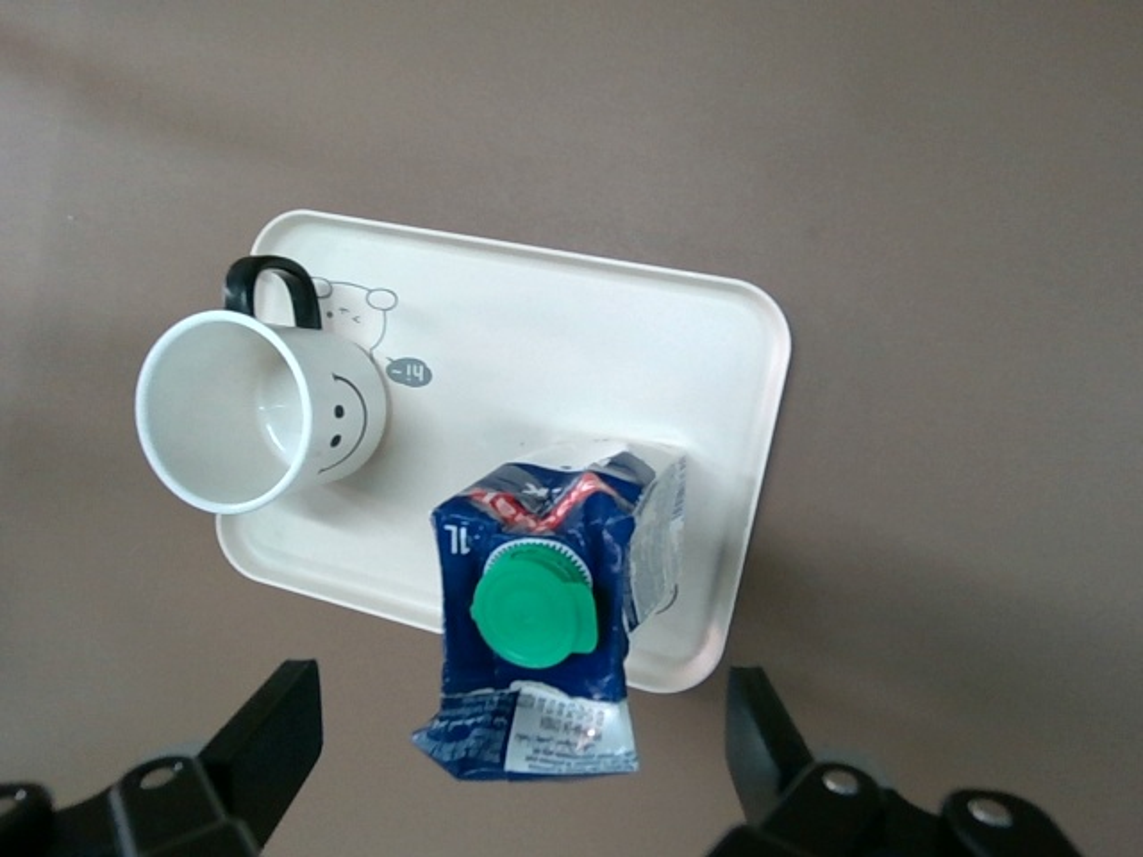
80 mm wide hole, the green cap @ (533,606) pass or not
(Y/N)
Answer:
Y.
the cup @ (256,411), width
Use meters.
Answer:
0.111
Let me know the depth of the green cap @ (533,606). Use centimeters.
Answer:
18.1
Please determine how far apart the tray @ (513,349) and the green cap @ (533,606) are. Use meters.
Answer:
0.221
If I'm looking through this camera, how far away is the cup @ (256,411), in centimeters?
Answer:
40.3
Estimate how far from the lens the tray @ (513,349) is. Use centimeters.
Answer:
38.1
